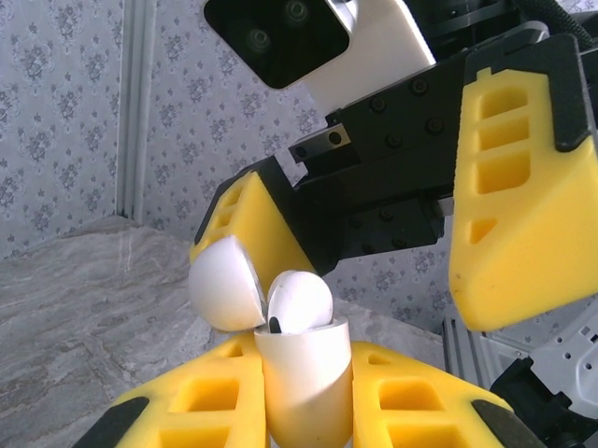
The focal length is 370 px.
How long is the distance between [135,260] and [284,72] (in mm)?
603

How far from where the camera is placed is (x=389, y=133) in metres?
0.140

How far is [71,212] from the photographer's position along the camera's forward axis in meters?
0.705

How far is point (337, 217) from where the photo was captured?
6.84 inches

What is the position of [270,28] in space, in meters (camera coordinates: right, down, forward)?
(-0.011, -0.068, 0.126)

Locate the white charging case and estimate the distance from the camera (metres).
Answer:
(308, 387), 0.072 metres

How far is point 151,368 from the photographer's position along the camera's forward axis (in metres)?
0.454

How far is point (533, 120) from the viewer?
0.080 meters

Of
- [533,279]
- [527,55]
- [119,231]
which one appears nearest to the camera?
[533,279]

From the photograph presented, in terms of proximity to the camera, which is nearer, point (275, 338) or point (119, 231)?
point (275, 338)

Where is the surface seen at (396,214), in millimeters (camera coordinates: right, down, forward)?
(40, -4, 156)

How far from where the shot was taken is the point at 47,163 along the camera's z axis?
0.621 m

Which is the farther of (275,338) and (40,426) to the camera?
(40,426)

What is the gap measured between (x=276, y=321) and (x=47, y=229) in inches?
29.27

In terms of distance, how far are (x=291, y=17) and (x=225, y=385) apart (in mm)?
114

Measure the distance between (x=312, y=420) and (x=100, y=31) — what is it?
0.772 meters

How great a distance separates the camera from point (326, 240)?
0.183 m

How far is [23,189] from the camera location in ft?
1.949
